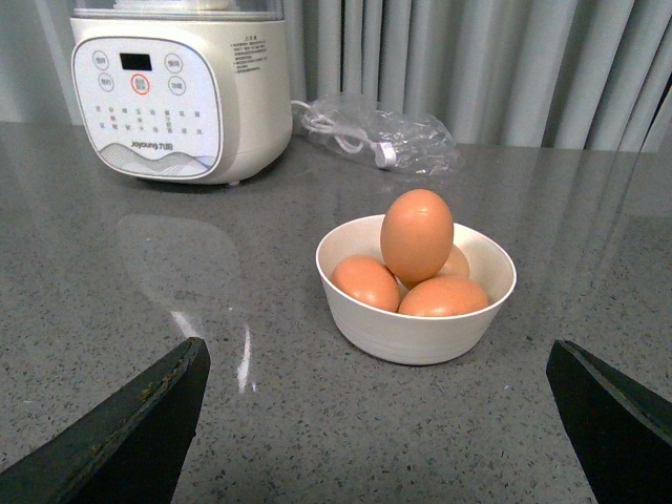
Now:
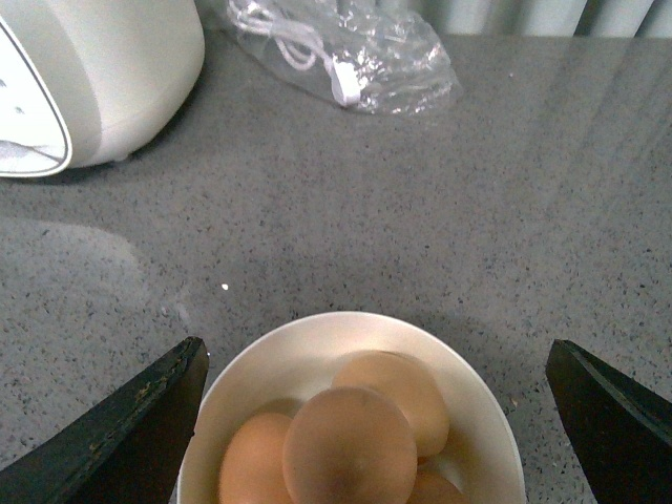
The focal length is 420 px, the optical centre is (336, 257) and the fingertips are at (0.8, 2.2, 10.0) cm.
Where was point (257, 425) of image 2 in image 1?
[350, 261]
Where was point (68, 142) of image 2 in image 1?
[220, 154]
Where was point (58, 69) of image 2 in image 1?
[229, 109]
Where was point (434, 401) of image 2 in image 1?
[461, 263]
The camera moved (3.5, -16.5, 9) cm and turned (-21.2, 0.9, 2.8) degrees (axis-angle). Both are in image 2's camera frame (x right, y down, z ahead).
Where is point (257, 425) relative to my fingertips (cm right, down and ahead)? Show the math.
Match in image 1: (350, 261)
Lens distortion: small
With the camera's turn undone = (350, 261) rotated by (21.2, -0.9, -2.8) degrees = (340, 98)
Parallax in y = 98 - 425 = -327 px
Pixels from centre = 98 - 257 = -159 px
Depth = (focal length * move down - pixels from centre * move ahead) / parallax = (420 * (-16.5) - (-159) * 9) / (-327) = (-6930 - (-1431)) / (-327) = -5499 / (-327) = 16.8 cm
Right of the camera = (x - centre x) * depth / focal length = (257 - 336) * 16.8 / 420 = -3.2 cm
Down from the camera = (y - centre y) * depth / focal length = (425 - 257) * 16.8 / 420 = 6.7 cm
From the fingertips = (right, down, depth) - fingertips = (-3.2, 6.7, 16.8) - (0.8, 2.2, 10.0) = (-4.0, 4.5, 6.8) cm
Between the fingers? no
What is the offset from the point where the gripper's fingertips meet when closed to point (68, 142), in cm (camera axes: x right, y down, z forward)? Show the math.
Match in image 1: (220, 154)
Lens distortion: small
With the camera's turn undone = (220, 154) rotated by (21.2, -0.9, -2.8) degrees = (181, -30)
Parallax in y = -30 - 142 = -172 px
Pixels from centre = -30 - 257 = -287 px
Depth = (focal length * move down - pixels from centre * move ahead) / parallax = (420 * (-16.5) - (-287) * 9) / (-172) = (-6930 - (-2583)) / (-172) = -4347 / (-172) = 25.3 cm
Right of the camera: about -16.4 cm
Down from the camera: about -7.0 cm
From the fingertips = (right, down, depth) - fingertips = (-16.4, -7.0, 25.3) - (0.8, 2.2, 10.0) = (-17.2, -9.2, 15.3) cm
Between the fingers? no
